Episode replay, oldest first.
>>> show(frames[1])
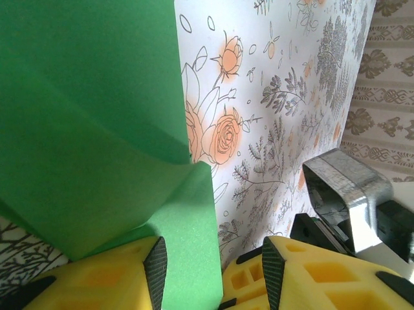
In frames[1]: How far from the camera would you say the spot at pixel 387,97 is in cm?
59.2
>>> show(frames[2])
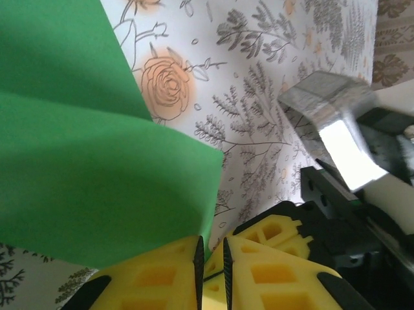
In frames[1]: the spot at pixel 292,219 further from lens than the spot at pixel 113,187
Yes.
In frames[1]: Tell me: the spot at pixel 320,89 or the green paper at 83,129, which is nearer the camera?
green paper at 83,129
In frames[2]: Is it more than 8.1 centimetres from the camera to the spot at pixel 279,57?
Yes.
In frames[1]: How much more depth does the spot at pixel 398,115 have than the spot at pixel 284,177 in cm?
34.0
